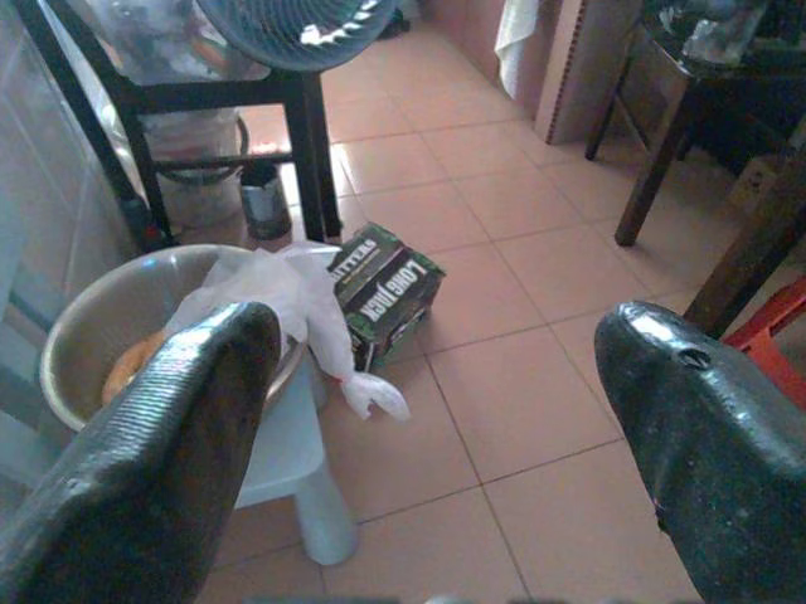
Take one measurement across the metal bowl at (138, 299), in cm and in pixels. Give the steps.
True span ≈ 23.9 cm
Edge pixels: (45, 398), (190, 245)
Span in the image = √((190 − 45)² + (398 − 245)²) = 211 px
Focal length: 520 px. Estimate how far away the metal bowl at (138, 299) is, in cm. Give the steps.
Depth = focal length × true span ÷ span in the image = 520 × 23.9 ÷ 211 = 58.9 cm
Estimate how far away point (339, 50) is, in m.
0.604
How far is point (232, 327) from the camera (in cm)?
8.3
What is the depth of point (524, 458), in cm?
87.3
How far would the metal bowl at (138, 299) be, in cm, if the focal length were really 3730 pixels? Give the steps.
Depth = focal length × true span ÷ span in the image = 3730 × 23.9 ÷ 211 = 422.5 cm
